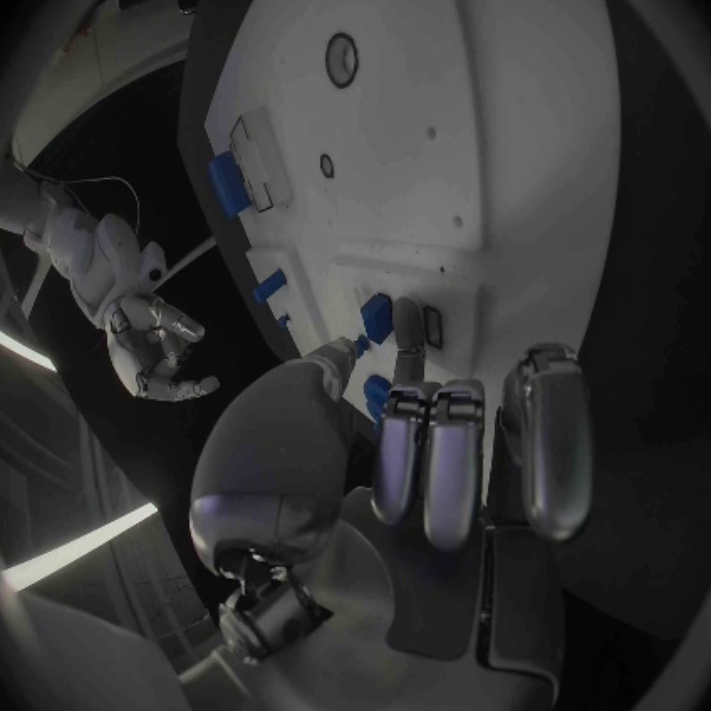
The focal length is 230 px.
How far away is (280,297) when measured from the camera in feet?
0.960

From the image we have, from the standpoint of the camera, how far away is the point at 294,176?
0.158m

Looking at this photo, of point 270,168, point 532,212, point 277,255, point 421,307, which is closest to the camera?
point 532,212

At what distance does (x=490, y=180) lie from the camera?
7.1cm

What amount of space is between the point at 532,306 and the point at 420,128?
7.8cm

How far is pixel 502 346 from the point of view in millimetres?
107

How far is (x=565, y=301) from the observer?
69mm

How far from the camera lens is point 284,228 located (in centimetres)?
21.4

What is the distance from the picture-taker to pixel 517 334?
0.096 meters

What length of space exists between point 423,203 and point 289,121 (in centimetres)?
11.1

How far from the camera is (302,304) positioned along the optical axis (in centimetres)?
24.9

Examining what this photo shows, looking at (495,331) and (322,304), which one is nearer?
(495,331)

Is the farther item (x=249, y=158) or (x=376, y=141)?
(x=249, y=158)

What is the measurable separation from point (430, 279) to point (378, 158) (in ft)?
0.182

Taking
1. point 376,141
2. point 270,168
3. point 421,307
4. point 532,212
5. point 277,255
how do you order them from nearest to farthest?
1. point 532,212
2. point 376,141
3. point 421,307
4. point 270,168
5. point 277,255

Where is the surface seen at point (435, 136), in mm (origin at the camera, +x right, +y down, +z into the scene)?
(30, -68, 70)

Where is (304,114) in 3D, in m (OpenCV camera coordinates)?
(-0.033, -0.117, 0.109)

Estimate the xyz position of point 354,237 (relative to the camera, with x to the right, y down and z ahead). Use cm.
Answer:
(-0.1, -5.9, 13.7)

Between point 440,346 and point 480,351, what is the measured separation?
24 millimetres

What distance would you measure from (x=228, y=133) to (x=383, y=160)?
8.67 inches

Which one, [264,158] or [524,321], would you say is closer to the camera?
[524,321]

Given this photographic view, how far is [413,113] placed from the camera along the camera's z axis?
2.75 inches

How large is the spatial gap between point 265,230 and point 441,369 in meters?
0.231
